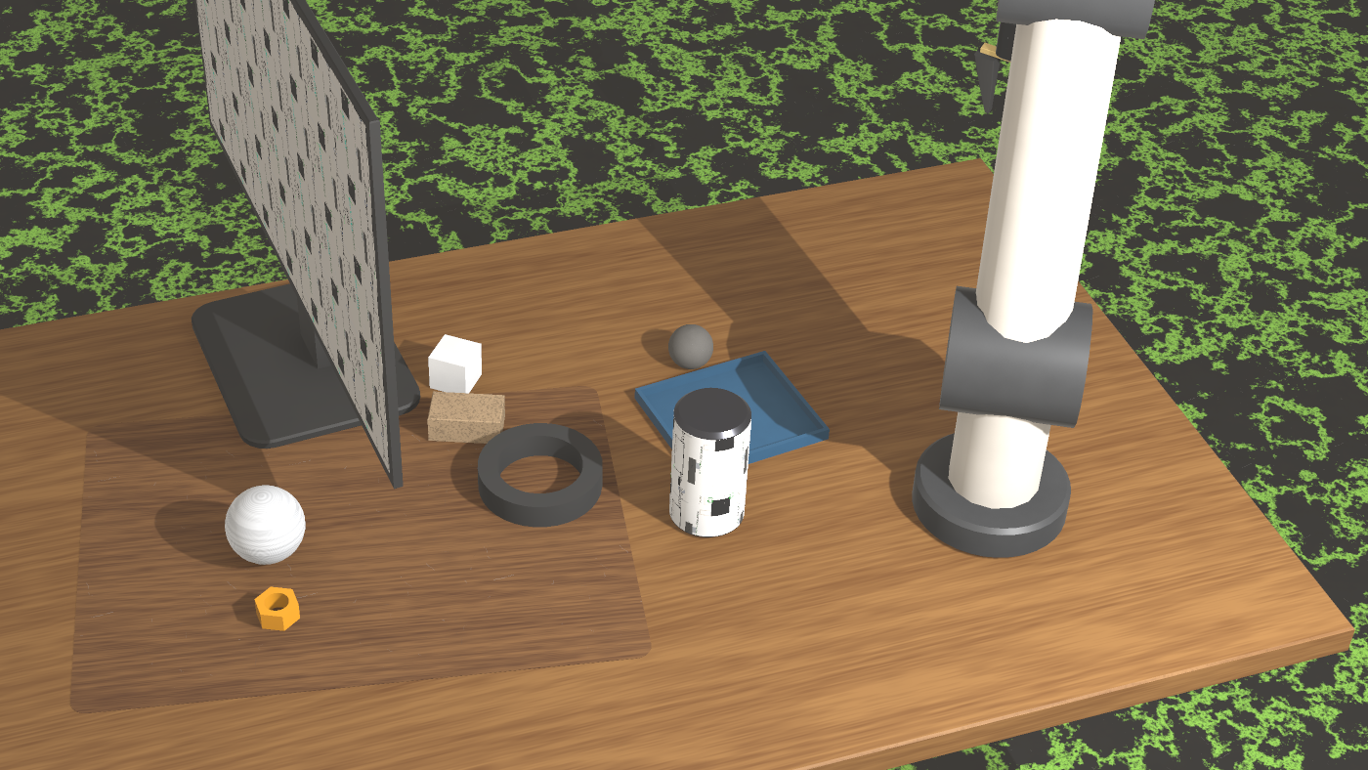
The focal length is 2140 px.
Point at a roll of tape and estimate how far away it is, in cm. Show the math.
Position in the image: (539, 503)
Edge pixels: (478, 475), (602, 475)
Size in pixels = 602 - 478 = 124 px
Actual size ≈ 10.9 cm
Distance = focal length · actual size / size in pixels = 2140 · 10.9 / 124 = 188.1 cm
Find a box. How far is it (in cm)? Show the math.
Position in the image: (465, 417)
Edge pixels: (428, 415), (503, 419)
Size in pixels = √((503 - 428)² + (419 - 415)²) = 75 px
Actual size ≈ 6.8 cm
Distance = focal length · actual size / size in pixels = 2140 · 6.8 / 75 = 194.0 cm
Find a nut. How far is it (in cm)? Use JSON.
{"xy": [276, 601], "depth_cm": 178.1}
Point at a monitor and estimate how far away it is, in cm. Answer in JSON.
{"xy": [314, 231], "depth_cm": 181.5}
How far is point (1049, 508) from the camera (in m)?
1.862
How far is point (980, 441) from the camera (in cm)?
181.9
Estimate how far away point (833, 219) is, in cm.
223.9
